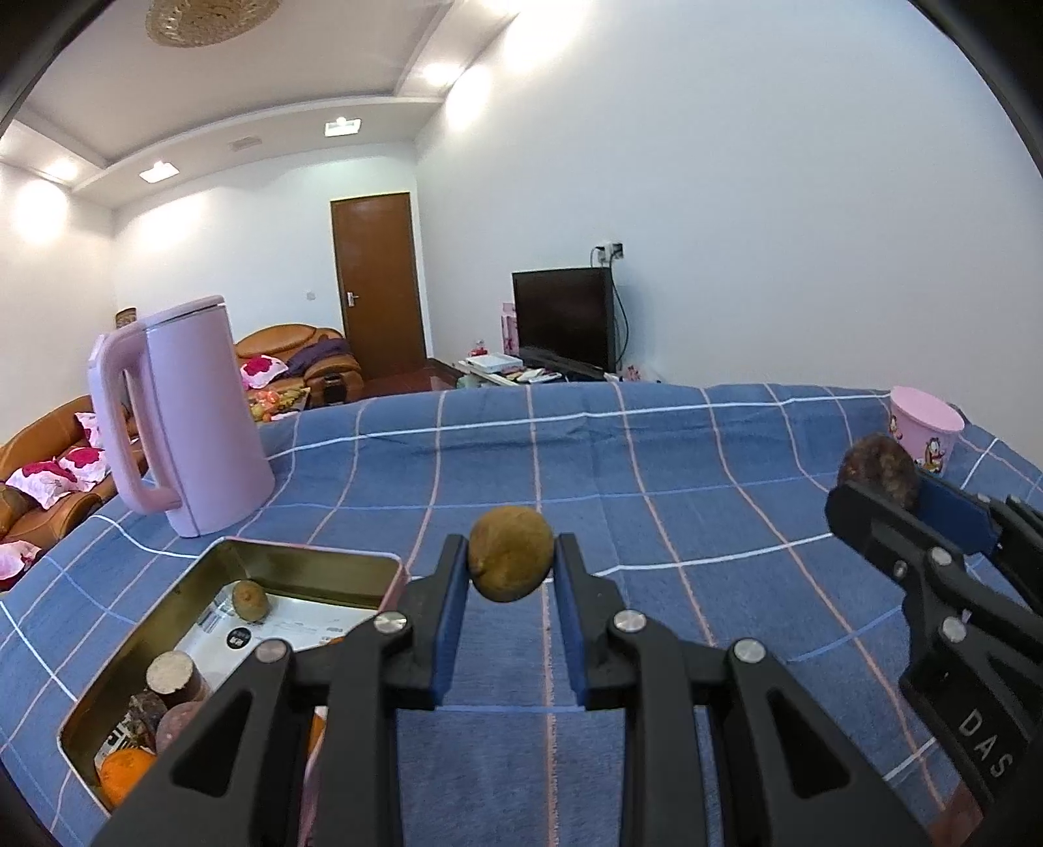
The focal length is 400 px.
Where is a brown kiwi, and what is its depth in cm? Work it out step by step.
Position in the image: (510, 554)
Edges: (511, 505), (511, 602)
Span in pixels = 602 - 505 = 97 px
Real span: about 2.8 cm
Distance = focal length * real span / span in pixels = 400 * 2.8 / 97 = 11.5 cm
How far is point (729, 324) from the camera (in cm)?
115.5
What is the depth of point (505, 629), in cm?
20.2
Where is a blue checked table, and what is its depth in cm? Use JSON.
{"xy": [652, 457], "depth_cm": 34.7}
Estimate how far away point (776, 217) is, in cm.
85.1
